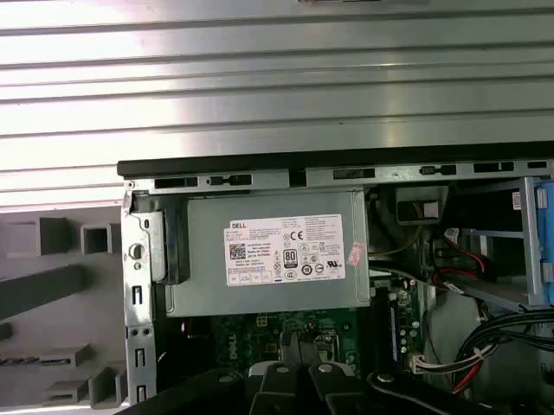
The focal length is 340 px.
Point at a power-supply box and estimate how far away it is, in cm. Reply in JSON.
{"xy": [269, 251], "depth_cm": 22.4}
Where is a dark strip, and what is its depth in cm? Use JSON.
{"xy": [39, 360], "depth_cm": 35.0}
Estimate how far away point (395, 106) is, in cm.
38.9
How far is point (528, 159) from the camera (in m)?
0.220
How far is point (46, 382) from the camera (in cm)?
36.3
